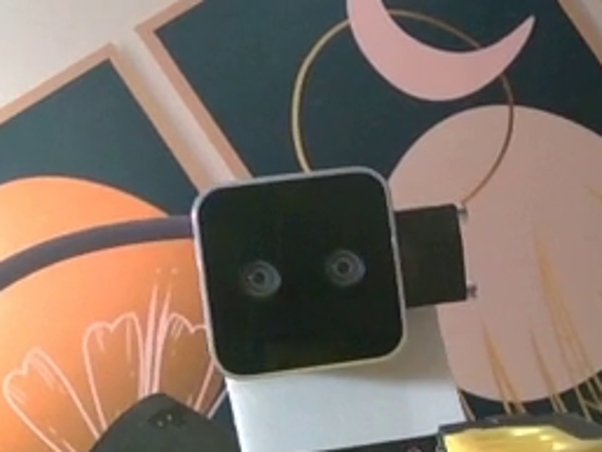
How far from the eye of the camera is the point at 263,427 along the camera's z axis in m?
0.20

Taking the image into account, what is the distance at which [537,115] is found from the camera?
30.88 inches

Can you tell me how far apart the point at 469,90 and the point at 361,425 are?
2.047 ft

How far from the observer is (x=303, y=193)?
203mm

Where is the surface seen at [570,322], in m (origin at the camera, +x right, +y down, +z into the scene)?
(0.229, 0.082, 0.764)

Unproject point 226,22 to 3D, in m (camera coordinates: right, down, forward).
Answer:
(-0.060, -0.169, 0.795)

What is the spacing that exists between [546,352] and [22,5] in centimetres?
51.8

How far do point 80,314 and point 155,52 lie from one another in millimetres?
223

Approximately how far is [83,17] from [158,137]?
4.54 inches

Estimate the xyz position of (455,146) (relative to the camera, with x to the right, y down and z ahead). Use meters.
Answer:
(0.133, -0.068, 0.783)

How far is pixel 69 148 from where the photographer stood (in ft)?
2.57

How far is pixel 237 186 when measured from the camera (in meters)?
0.20

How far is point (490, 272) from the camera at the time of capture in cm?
77.1

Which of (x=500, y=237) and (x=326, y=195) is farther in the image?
(x=500, y=237)

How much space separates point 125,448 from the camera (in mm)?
269

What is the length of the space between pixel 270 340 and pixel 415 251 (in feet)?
0.12

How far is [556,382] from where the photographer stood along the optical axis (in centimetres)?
75.9

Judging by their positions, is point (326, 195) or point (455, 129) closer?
point (326, 195)

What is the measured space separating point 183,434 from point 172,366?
492mm

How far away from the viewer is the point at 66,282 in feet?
2.54
